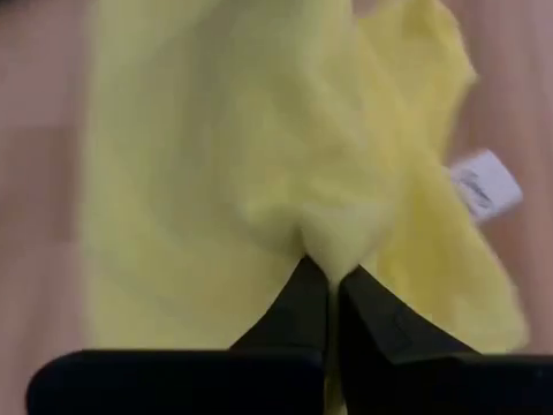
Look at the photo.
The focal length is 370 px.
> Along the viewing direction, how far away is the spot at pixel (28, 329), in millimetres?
217 millimetres.
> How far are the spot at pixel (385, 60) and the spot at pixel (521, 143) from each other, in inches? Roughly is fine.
4 inches.
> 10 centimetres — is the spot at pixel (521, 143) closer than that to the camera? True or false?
False.
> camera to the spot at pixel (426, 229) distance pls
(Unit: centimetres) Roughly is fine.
19 centimetres.
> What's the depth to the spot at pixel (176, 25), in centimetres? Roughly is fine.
25 centimetres.
